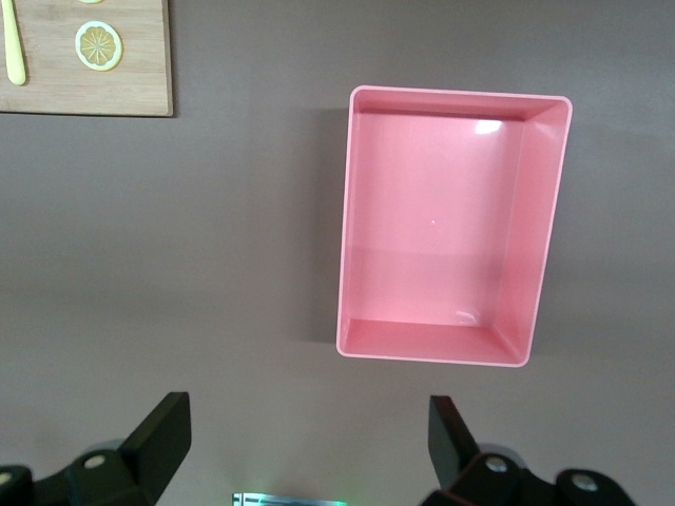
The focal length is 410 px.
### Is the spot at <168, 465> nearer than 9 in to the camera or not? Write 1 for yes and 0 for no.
1

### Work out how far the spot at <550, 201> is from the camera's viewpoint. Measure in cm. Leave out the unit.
46.8

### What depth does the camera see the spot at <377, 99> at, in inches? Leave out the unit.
19.3

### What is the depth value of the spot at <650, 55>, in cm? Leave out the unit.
51.0

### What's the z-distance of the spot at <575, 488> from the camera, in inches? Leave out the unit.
3.7

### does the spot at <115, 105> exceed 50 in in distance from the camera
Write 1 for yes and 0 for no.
0

